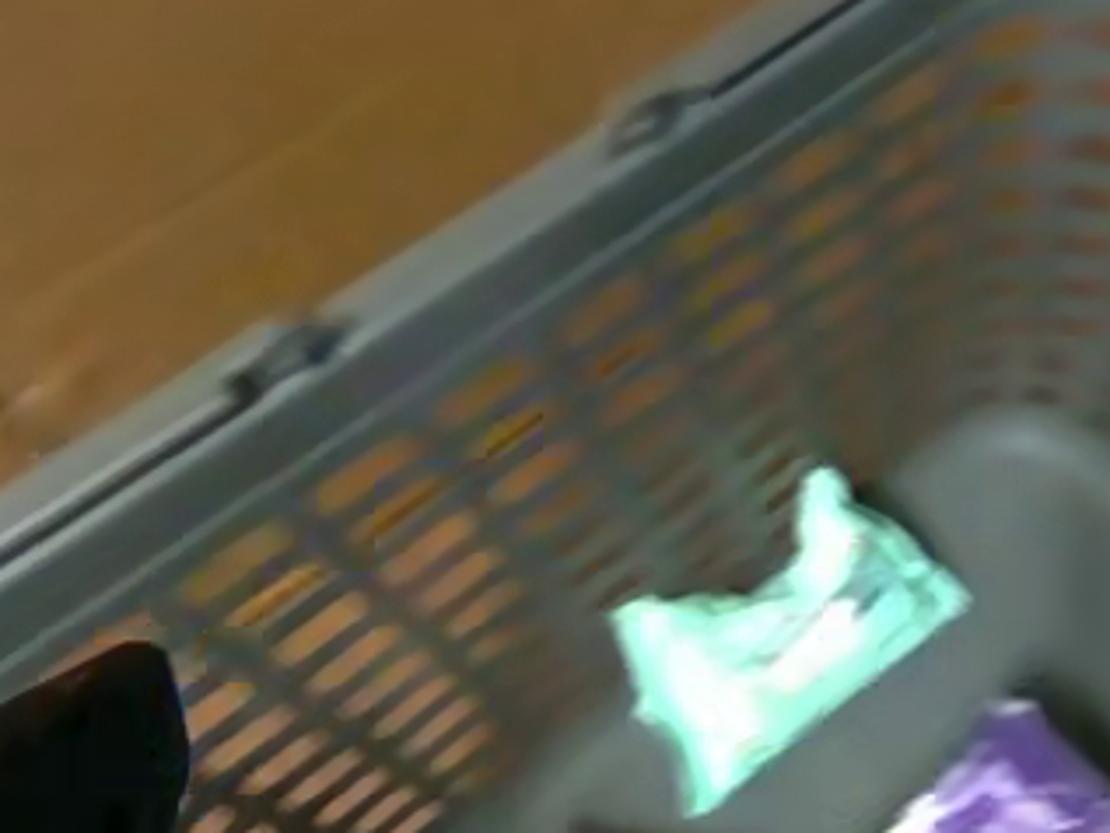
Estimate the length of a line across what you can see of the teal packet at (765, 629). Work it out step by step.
Real size ≈ 11.5 cm
Edge pixels: (648, 722), (895, 527)
Size in the image = √((895 − 648)² + (722 − 527)²) = 315 px
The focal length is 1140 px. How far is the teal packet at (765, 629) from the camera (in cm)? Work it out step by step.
Depth = focal length × real size ÷ size in the image = 1140 × 11.5 ÷ 315 = 41.6 cm
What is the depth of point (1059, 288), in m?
0.398
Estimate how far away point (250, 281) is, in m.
0.384
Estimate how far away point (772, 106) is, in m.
0.286
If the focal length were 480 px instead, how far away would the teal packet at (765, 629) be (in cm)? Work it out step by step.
Depth = focal length × real size ÷ size in the image = 480 × 11.5 ÷ 315 = 17.5 cm
